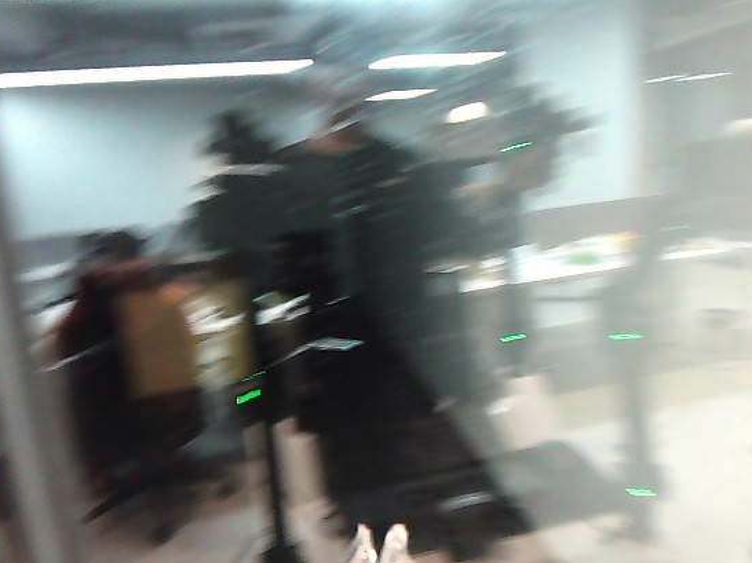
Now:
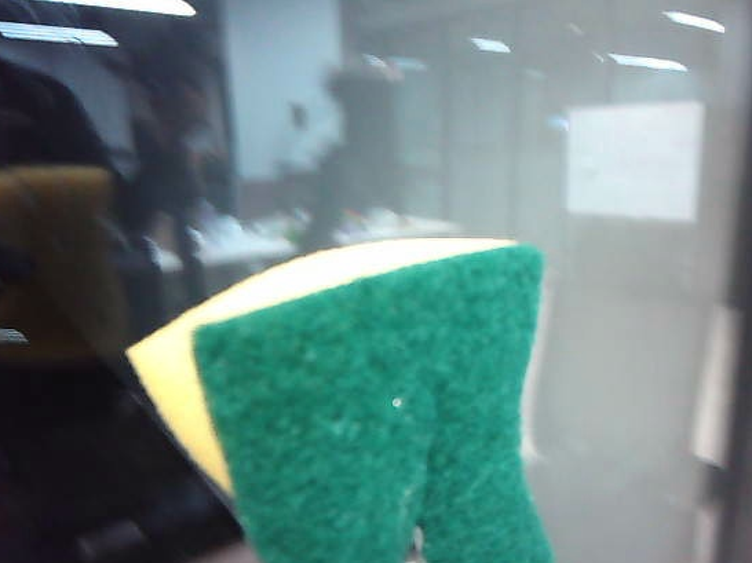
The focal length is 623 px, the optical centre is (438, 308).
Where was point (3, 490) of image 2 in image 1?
[382, 459]
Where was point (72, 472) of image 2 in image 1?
[427, 451]
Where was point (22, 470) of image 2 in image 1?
[394, 445]
